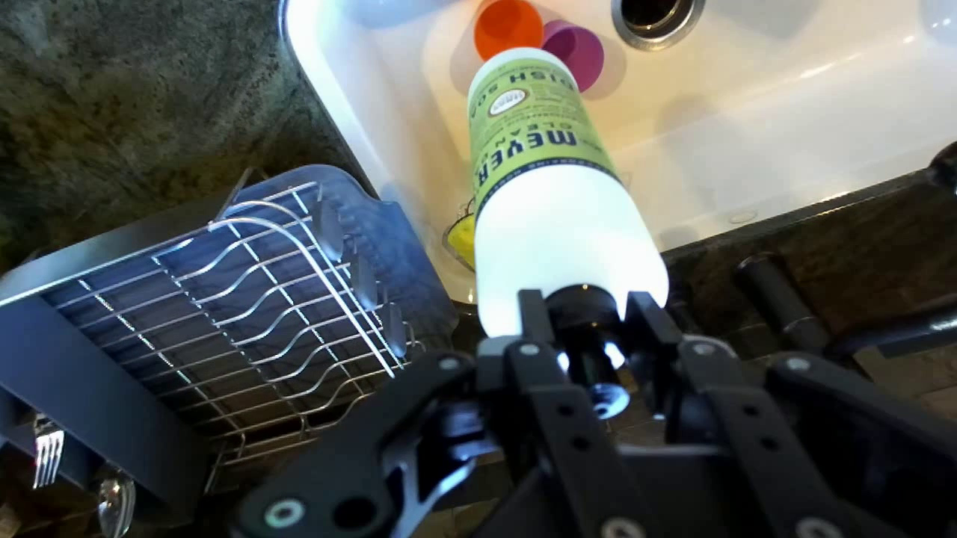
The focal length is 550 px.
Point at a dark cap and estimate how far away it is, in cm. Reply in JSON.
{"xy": [585, 305], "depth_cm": 16.1}
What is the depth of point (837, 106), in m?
0.673
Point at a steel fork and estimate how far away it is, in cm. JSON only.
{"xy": [48, 452], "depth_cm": 54.4}
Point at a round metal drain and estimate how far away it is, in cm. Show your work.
Location: (658, 33)
Endpoints: (614, 25), (693, 25)
Size in pixels = 693 − 614 = 79 px
Real size ≈ 9.8 cm
Depth = focal length × real size / size in pixels = 550 × 9.8 / 79 = 68.2 cm
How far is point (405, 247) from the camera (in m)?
0.567
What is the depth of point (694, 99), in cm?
72.8
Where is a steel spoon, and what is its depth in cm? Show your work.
Location: (116, 504)
Endpoints: (98, 504), (134, 504)
Size in pixels = 134 − 98 = 36 px
Real size ≈ 3.7 cm
Depth = focal length × real size / size in pixels = 550 × 3.7 / 36 = 56.5 cm
